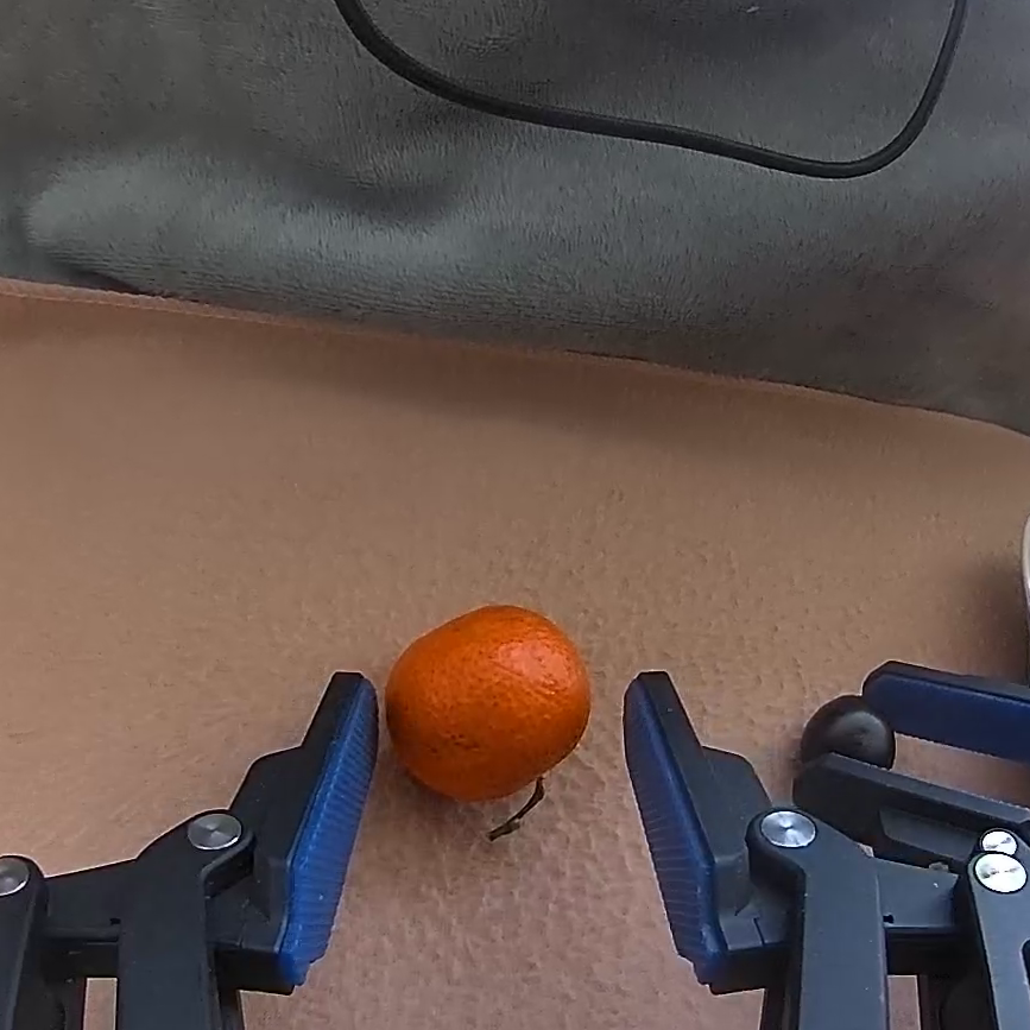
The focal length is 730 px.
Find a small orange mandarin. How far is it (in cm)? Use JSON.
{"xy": [487, 701], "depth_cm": 11.4}
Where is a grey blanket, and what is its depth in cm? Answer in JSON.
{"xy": [239, 150], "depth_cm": 15.8}
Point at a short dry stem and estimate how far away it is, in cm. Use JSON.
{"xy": [519, 815], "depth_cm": 12.6}
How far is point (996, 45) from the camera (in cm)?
14.4
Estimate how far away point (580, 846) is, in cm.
13.0
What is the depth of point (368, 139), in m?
0.16
